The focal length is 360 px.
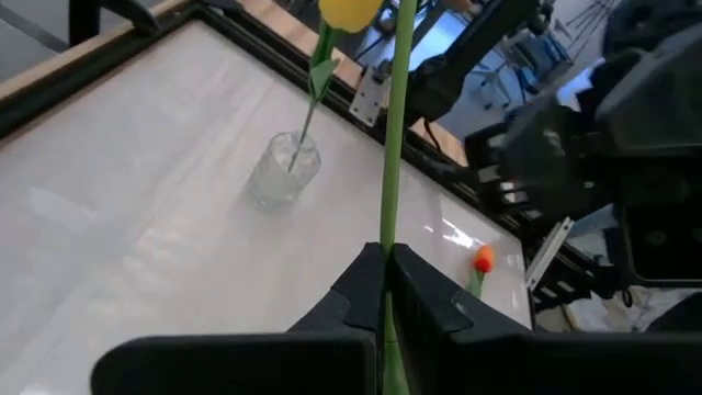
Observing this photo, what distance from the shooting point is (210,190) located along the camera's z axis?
41.3 cm

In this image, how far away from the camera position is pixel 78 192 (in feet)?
1.099

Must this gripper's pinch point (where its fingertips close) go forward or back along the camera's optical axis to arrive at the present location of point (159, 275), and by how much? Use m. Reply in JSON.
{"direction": "forward", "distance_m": 0.228}

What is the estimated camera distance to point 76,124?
0.366m

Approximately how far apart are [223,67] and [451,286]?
544 millimetres

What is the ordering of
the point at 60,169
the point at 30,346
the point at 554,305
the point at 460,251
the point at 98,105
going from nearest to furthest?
the point at 30,346 < the point at 60,169 < the point at 98,105 < the point at 460,251 < the point at 554,305

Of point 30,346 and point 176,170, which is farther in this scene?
point 176,170

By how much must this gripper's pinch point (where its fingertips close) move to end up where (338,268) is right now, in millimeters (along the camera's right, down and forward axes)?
(-31, 68, 349)

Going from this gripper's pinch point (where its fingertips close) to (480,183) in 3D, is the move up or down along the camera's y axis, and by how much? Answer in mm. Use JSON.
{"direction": "up", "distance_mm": 30}

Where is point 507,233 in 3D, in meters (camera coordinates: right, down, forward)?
(0.318, 0.067, 0.736)

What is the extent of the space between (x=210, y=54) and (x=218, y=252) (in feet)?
1.034

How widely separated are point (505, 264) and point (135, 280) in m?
0.601

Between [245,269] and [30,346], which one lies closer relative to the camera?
[30,346]

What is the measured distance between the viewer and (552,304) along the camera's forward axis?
0.859 m

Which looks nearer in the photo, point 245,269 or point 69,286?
point 69,286

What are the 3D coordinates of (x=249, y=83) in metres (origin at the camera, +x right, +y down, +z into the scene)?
(-0.160, -0.178, 0.540)

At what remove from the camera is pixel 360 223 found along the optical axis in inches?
20.45

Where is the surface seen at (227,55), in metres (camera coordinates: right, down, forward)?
(-0.195, -0.224, 0.543)

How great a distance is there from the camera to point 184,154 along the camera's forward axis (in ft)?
1.373

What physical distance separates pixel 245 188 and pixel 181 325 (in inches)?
6.92

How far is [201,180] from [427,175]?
414 millimetres

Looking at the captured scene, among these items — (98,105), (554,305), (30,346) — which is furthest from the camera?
(554,305)

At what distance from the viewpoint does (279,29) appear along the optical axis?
649 millimetres

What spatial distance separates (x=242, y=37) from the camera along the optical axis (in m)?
0.564

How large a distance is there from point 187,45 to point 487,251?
0.572m

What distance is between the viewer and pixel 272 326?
37.4cm

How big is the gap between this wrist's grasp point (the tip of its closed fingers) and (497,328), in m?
0.053
